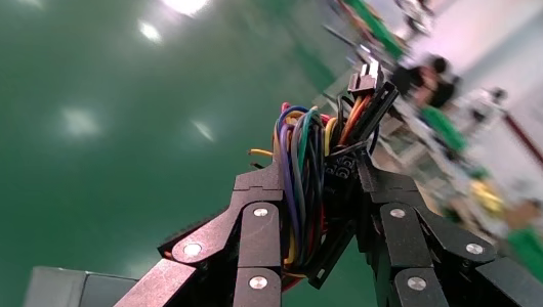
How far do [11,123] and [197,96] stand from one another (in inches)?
47.67

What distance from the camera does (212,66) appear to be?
10.461ft

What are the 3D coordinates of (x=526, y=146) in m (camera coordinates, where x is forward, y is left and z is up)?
(5.369, -3.145, 0.083)

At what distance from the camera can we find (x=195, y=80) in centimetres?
292.0

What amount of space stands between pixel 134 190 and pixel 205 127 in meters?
0.774

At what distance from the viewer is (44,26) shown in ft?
7.414

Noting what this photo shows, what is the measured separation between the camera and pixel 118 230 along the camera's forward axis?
1.837 metres

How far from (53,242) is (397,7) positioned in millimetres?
5510

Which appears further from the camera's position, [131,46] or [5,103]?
[131,46]

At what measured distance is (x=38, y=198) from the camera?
5.494 ft

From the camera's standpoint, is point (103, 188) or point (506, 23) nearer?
point (103, 188)

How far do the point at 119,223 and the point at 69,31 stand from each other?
113.2 centimetres

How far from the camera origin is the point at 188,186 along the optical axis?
2.303 m

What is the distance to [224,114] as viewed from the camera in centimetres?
294.3

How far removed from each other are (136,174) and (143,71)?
0.773 m

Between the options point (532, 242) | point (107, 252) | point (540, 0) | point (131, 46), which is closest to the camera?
point (107, 252)

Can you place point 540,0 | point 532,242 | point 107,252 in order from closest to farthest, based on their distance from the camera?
point 107,252
point 532,242
point 540,0

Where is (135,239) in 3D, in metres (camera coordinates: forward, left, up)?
(1.875, 0.561, -0.359)

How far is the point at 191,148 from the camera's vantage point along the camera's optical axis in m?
2.497

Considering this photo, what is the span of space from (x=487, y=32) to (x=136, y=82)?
4899 mm

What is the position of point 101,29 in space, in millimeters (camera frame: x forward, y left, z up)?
(2562, 959, 706)

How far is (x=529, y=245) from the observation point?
423.7cm

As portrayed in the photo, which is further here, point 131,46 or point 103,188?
point 131,46
